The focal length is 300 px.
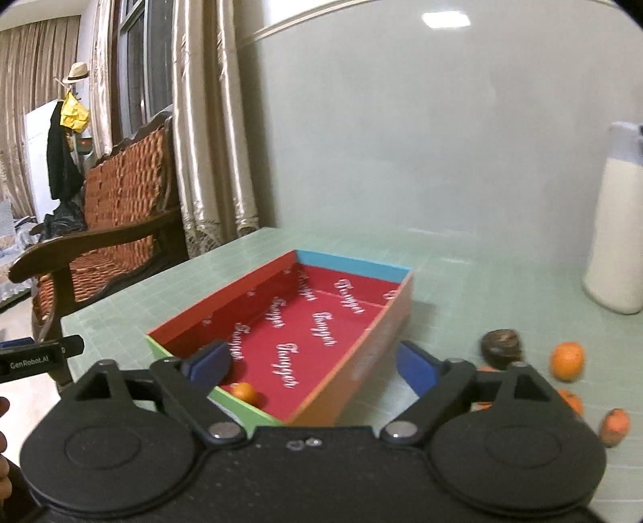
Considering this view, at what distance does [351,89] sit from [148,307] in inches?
21.86

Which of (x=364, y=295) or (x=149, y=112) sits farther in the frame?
(x=149, y=112)

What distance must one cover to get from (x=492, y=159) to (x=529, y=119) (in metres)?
0.11

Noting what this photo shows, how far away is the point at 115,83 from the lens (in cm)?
135.4

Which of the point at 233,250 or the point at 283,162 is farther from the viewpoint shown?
the point at 283,162

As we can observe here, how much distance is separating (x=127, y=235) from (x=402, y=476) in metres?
0.84

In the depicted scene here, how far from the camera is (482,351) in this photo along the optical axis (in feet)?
0.80

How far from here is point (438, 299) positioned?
36.5 centimetres

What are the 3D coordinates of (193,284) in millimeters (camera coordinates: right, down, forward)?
(-197, 17, 465)

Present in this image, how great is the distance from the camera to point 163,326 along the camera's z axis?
0.815ft

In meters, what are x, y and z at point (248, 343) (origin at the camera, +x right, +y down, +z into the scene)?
(-0.069, 0.075, 0.312)

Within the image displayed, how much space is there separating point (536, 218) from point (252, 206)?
647 mm

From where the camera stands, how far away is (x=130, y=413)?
0.06m

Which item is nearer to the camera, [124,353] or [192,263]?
[124,353]

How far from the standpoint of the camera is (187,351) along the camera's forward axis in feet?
0.90

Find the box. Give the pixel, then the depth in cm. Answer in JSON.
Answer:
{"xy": [364, 350], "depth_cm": 22.6}

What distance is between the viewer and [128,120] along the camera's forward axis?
149.5 centimetres

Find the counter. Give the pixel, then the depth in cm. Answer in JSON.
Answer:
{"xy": [462, 282], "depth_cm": 39.8}

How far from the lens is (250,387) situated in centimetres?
22.6
